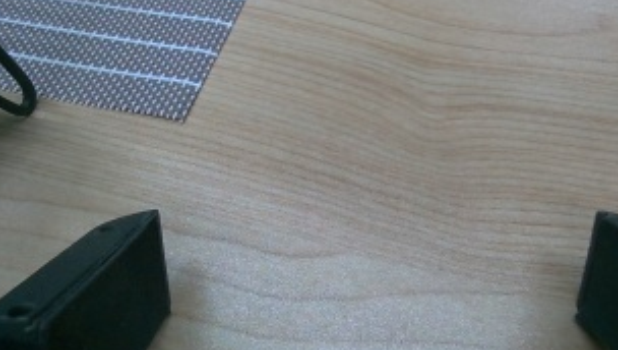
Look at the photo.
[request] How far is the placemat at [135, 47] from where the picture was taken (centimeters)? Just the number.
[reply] 13.8
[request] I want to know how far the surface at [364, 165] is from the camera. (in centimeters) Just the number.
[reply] 11.3
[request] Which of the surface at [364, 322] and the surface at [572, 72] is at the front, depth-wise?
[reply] surface at [364, 322]
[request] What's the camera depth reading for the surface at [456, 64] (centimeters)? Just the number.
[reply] 12.9
